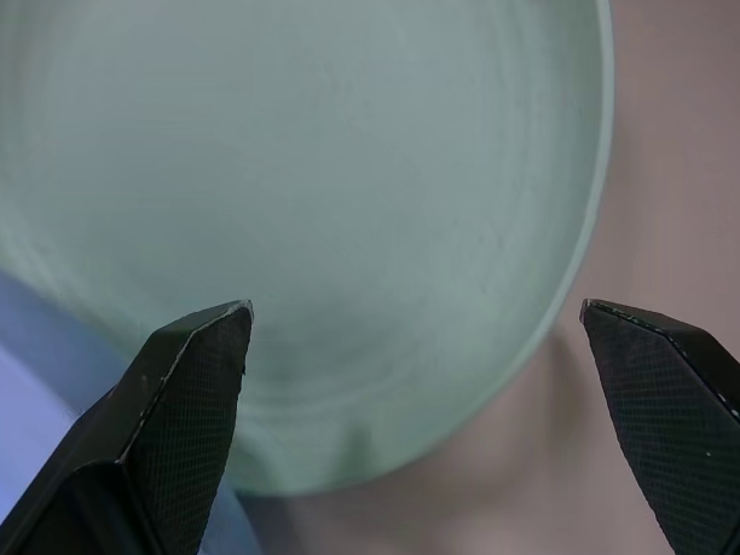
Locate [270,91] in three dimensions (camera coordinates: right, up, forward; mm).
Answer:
(-28, 52, 132)

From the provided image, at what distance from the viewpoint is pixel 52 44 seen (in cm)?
14.7

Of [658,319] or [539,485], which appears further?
[539,485]

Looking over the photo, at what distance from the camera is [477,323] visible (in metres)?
0.13

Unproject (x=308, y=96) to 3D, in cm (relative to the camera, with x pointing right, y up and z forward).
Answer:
(-1.7, 5.0, 13.0)

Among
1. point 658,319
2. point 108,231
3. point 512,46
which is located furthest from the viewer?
point 108,231

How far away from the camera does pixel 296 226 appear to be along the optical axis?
0.459 feet

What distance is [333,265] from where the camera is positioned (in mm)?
140

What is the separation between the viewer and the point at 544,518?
14.1 cm

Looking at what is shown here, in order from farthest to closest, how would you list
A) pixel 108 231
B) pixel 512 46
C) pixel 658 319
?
pixel 108 231
pixel 512 46
pixel 658 319

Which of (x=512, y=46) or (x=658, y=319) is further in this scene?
(x=512, y=46)

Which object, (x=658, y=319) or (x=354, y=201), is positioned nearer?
(x=658, y=319)

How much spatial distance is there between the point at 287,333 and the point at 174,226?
0.161ft

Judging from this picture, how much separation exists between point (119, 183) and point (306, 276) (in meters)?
0.07

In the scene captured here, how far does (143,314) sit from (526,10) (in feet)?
0.48

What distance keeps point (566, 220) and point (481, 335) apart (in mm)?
38

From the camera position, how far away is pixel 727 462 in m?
0.06

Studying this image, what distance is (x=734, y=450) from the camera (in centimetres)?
6.1

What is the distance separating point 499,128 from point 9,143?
0.527 ft

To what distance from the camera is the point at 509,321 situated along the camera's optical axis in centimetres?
12.9

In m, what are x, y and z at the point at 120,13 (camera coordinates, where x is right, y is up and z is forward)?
(-0.073, 0.078, 0.138)

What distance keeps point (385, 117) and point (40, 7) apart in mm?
114

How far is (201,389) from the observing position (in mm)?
77
